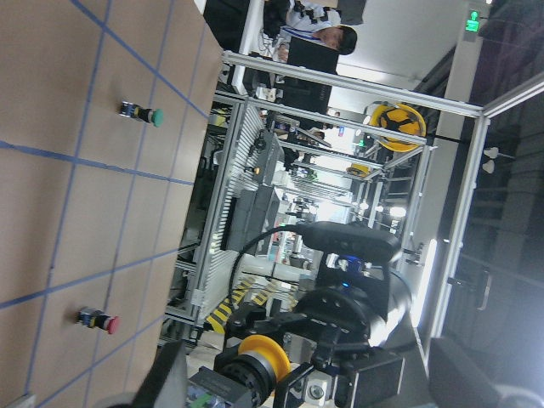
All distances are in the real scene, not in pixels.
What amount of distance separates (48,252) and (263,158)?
74.24 inches

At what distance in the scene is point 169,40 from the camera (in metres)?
0.944

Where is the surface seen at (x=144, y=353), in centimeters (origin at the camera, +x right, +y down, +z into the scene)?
(-43.0, 48.7, 130.1)

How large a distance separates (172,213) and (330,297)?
98.9 cm

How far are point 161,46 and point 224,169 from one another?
1.056m

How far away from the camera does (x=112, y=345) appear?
1044 mm

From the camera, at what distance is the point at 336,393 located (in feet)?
0.946

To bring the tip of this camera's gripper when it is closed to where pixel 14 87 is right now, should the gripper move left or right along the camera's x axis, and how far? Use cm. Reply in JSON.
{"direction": "left", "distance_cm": 36.0}

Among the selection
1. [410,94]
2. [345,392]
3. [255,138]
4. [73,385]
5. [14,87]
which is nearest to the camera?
[345,392]

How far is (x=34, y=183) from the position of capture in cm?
61.0

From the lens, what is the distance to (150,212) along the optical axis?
109.0 cm

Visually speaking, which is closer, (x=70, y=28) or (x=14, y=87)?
(x=14, y=87)

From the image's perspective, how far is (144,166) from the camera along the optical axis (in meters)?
0.978

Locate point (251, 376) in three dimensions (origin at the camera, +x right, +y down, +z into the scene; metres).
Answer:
(-0.015, 0.113, 0.259)

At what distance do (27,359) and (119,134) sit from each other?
0.457 meters

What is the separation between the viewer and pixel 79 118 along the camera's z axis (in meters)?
0.681

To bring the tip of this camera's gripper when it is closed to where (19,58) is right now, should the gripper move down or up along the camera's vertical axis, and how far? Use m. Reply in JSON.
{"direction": "up", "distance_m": 0.254}

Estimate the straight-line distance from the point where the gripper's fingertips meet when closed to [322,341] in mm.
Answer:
154

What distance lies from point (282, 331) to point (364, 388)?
74mm

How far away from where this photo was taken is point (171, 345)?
5.49 inches

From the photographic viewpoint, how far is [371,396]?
12.17 inches

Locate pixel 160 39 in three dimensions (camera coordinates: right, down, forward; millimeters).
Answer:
(-259, -378, 896)

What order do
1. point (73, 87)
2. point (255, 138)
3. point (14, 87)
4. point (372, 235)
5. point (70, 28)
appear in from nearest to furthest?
point (372, 235) < point (14, 87) < point (70, 28) < point (73, 87) < point (255, 138)

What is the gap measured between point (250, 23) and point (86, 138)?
1.503m

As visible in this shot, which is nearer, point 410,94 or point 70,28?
point 70,28

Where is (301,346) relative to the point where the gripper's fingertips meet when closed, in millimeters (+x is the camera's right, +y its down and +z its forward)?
(8, 51, 144)

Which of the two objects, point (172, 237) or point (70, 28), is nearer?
point (70, 28)
